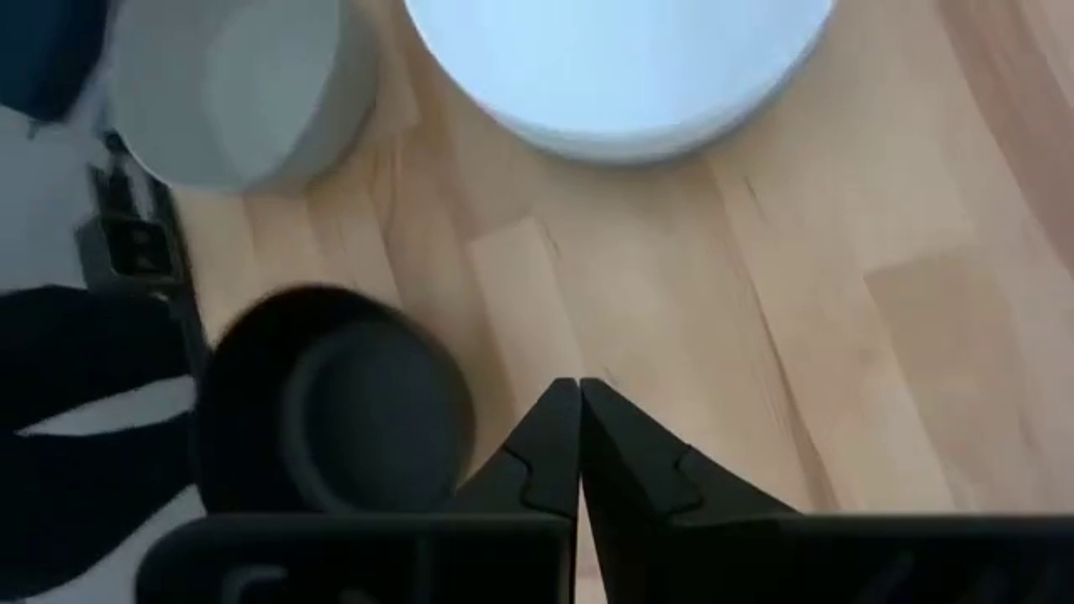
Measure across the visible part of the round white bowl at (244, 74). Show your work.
True span: about 15.2 cm
Edge pixels: (111, 96), (375, 96)
Span in pixels = 375 - 111 = 264 px
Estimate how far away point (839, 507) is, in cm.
24.7
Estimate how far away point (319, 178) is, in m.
0.34
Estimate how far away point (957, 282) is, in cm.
23.7
